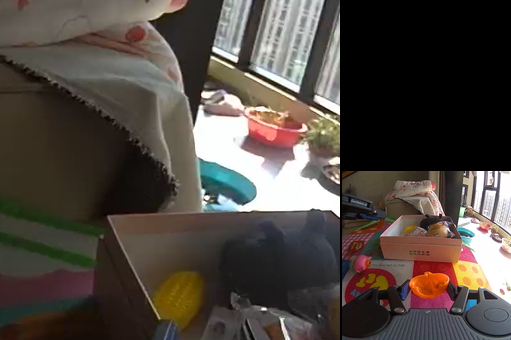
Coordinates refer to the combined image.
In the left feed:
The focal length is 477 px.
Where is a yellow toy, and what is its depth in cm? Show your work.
Position in the image: (182, 298)
Opposite edges: (159, 284), (201, 308)
Span in the image = sqrt((201 - 159)^2 + (308 - 284)^2) = 48 px
Actual span ≈ 3.3 cm
Depth = focal length * actual span / span in the image = 477 * 3.3 / 48 = 32.8 cm
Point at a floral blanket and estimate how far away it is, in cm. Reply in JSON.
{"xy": [28, 5], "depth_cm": 40.4}
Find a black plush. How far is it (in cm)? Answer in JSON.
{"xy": [279, 250], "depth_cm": 32.2}
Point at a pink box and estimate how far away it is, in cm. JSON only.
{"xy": [142, 298], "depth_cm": 24.7}
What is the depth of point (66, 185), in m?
0.420
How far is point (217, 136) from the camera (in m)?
2.434
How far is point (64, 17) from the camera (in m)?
0.420
